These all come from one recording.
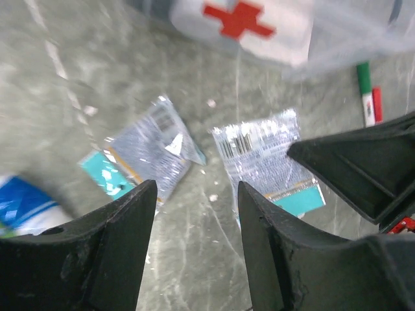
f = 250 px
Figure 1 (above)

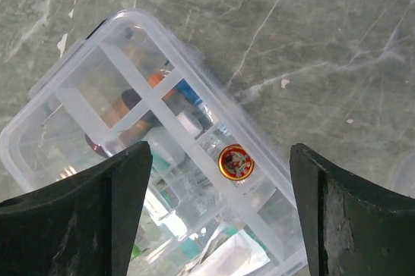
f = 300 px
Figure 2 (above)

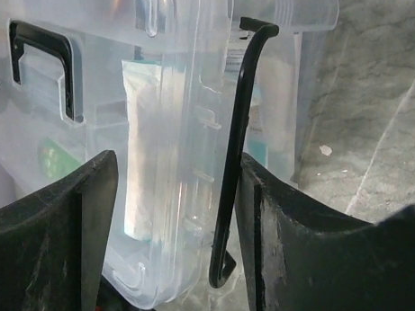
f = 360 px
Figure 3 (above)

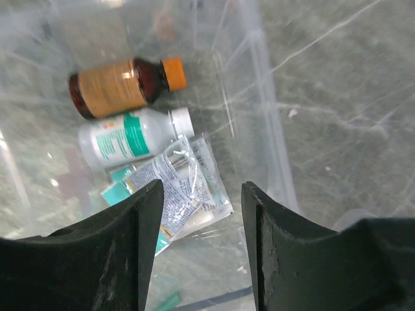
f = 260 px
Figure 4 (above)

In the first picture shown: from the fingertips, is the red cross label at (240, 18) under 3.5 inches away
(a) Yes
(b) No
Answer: b
